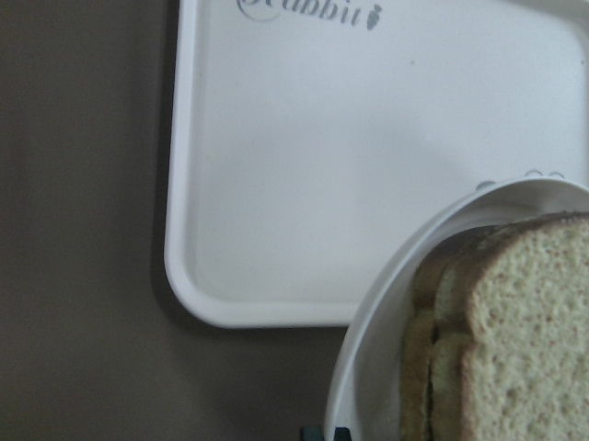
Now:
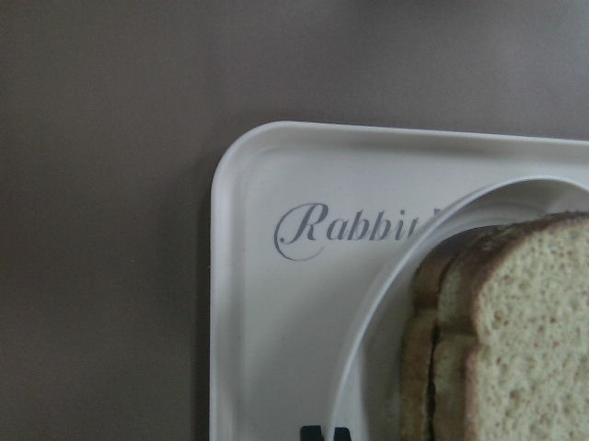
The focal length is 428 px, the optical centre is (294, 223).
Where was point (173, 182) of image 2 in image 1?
out of view
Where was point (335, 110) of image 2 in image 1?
out of view
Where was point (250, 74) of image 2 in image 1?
out of view
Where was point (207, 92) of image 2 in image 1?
out of view
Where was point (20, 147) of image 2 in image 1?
out of view
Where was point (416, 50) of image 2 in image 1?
out of view
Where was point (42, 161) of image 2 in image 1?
out of view
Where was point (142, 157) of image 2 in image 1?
out of view
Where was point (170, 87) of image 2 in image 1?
out of view
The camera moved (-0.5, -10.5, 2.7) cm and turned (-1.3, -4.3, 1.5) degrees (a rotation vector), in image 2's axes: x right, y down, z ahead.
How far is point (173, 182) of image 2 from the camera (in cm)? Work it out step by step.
Match in image 1: out of view, so can't triangulate
Depth by eye ≈ 19.1 cm
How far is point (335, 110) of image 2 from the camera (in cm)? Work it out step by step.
Match in image 1: out of view, so can't triangulate
Depth by eye ≈ 20.9 cm
